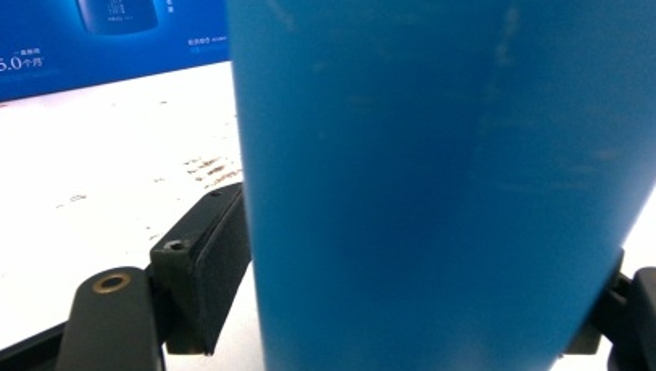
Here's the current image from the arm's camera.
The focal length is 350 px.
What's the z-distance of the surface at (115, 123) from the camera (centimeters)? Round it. Approx. 29 cm.
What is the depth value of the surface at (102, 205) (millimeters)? Approx. 202 mm.
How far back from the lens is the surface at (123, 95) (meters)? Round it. Approx. 0.34 m.
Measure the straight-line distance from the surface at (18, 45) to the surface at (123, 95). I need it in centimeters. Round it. Approx. 8 cm.
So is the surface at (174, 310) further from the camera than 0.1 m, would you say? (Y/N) N.
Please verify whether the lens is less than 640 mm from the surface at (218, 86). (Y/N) Y.
